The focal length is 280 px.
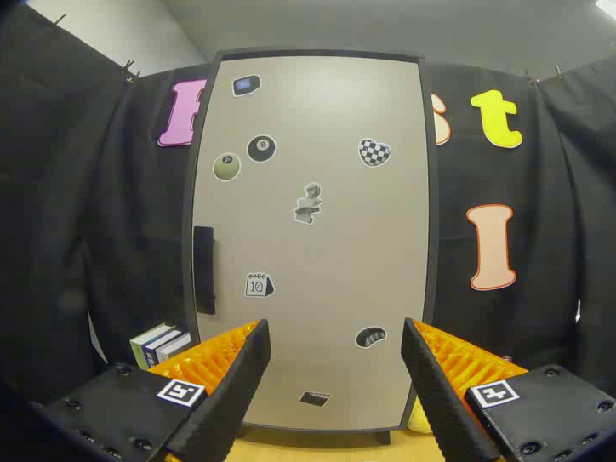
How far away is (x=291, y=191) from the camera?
39.1 cm

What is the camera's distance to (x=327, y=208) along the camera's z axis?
1.270ft

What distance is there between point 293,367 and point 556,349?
41.53 inches

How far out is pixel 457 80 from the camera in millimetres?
848

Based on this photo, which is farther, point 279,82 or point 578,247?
point 578,247

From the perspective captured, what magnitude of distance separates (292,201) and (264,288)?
0.496 ft

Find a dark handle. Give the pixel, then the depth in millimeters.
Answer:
(205, 268), 397 millimeters

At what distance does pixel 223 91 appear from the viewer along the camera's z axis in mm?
397

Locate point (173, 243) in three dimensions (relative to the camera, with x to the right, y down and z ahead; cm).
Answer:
(-46.2, 5.5, 87.6)

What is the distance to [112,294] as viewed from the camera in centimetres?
87.5

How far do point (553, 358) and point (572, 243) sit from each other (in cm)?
54.6

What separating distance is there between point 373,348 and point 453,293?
2.113ft

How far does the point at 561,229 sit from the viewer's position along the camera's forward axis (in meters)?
0.690

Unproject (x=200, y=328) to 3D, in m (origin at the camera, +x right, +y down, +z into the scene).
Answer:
(-0.180, 0.184, 0.409)

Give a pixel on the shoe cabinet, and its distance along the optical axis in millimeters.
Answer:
(310, 238), 391 millimeters

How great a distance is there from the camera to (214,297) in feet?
1.320

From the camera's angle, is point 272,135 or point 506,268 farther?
point 506,268

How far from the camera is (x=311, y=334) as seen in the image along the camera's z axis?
15.60 inches

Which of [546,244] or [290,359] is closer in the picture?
[290,359]
